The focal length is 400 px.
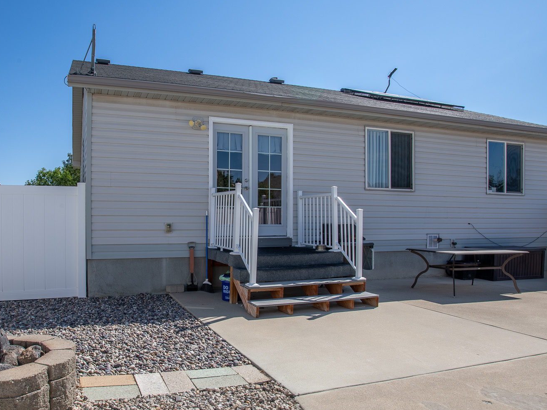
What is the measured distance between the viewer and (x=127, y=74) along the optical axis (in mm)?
6605

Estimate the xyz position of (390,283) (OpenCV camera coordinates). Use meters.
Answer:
(2.05, 1.43, 7.50)

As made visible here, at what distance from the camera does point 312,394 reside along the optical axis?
2.54 metres

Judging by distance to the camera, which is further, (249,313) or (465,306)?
(465,306)

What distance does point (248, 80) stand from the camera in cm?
912

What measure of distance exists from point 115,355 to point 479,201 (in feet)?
26.3

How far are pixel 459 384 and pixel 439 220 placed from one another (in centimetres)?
590

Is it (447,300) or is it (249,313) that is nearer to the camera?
(249,313)

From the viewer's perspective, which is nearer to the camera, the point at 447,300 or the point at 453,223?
the point at 447,300

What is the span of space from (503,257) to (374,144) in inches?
137

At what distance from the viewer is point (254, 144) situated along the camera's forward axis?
663cm

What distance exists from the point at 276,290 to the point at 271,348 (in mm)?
1596

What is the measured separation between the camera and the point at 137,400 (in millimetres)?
2297

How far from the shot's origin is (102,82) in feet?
17.1

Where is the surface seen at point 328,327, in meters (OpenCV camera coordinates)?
(0.56, 1.31, 4.30)

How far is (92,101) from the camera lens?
5.48 m

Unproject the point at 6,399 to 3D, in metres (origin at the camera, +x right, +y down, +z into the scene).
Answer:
(-1.36, 0.99, 1.79)

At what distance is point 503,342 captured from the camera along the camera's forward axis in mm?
3924

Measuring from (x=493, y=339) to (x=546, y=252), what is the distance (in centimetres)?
682

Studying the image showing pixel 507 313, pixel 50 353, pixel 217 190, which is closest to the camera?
pixel 50 353

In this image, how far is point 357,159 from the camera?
7546 millimetres

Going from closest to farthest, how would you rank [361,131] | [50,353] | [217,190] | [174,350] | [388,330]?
[50,353], [174,350], [388,330], [217,190], [361,131]

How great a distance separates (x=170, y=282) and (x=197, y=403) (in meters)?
3.76
